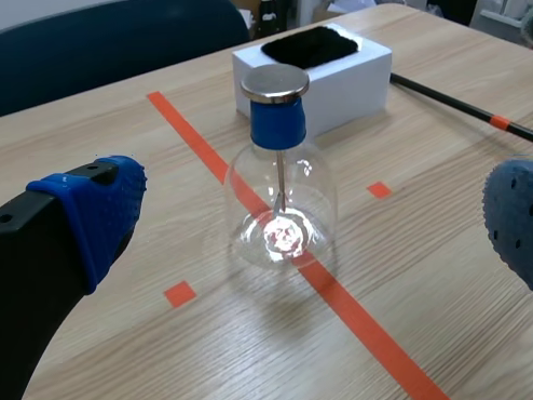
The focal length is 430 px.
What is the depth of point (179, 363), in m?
0.29
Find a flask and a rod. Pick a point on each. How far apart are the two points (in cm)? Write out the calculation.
Flask: pixel (281, 194), depth ≈ 30.6 cm
Rod: pixel (527, 134), depth ≈ 44.2 cm
Offset in the image plane ≈ 26.7 cm
Depth offset = 44.2 − 30.6 = 13.6 cm
Straight-line distance = √(offset in the image plane² + depth offset²) = √(26.7² + 13.6²) = 30.0 cm
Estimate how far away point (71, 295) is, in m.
0.09
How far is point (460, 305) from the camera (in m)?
0.33
